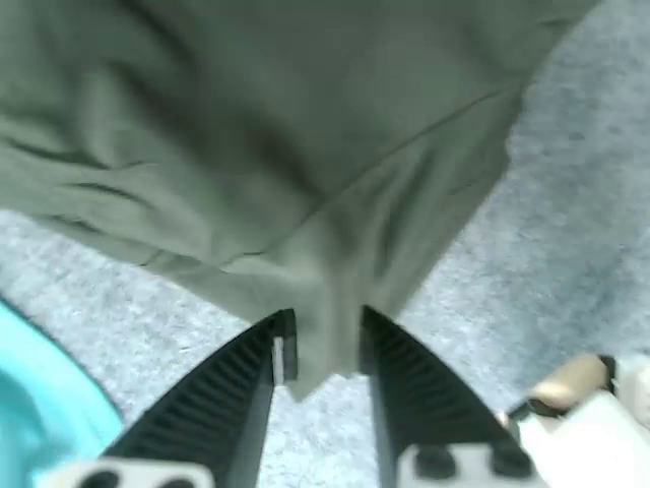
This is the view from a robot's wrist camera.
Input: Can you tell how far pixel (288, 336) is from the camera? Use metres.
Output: 0.122 metres
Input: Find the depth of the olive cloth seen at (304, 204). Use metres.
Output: 0.174 metres
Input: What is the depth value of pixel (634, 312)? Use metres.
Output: 0.206 metres
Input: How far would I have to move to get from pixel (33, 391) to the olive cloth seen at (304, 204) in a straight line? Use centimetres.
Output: 13.8 centimetres
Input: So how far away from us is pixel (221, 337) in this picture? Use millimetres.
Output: 198 millimetres
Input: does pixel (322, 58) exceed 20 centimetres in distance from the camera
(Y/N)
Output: N
